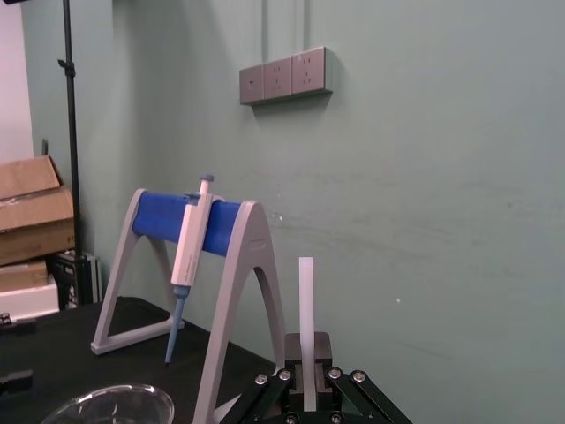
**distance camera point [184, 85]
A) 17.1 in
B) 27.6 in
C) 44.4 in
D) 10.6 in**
C

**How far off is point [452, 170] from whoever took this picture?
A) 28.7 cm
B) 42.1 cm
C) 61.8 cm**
C

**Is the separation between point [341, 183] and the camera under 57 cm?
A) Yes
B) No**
B

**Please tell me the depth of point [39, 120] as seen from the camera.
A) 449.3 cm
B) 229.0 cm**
B

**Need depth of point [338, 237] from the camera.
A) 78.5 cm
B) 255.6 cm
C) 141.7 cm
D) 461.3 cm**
A

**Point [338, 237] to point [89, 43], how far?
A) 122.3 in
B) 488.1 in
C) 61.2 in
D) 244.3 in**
C

